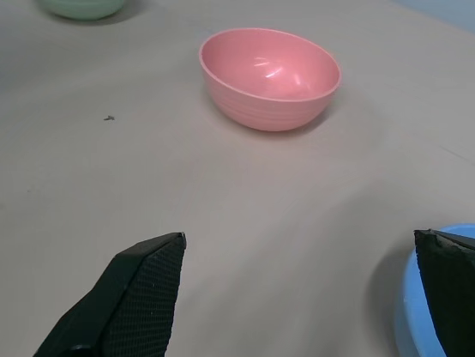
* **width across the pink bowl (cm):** 12.8
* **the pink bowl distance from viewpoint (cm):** 36.0
